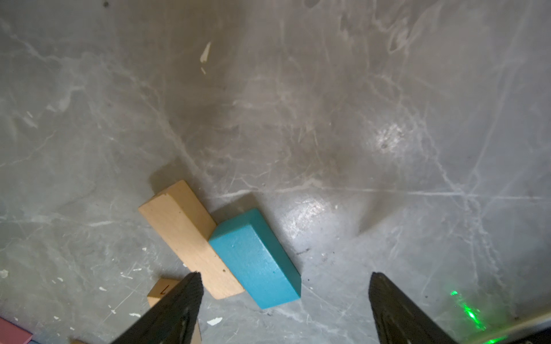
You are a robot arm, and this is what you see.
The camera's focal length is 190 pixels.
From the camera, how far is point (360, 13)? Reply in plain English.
75 mm or so.
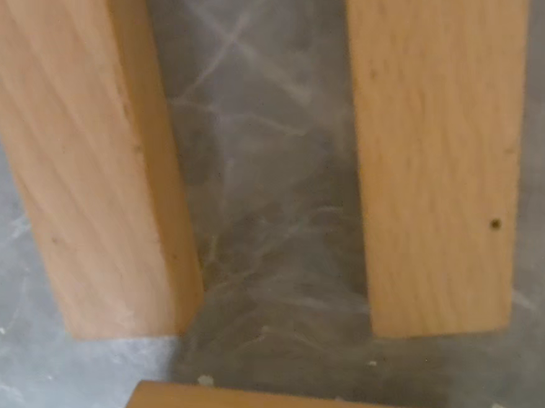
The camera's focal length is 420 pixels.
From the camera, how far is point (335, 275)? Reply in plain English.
88 mm or so.
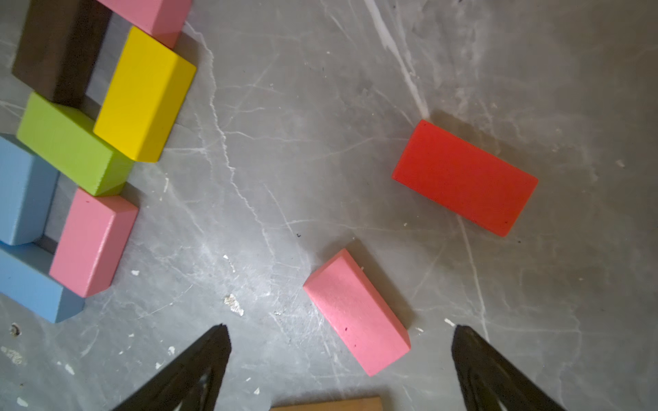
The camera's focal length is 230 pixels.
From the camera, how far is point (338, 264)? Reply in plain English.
126 mm or so.
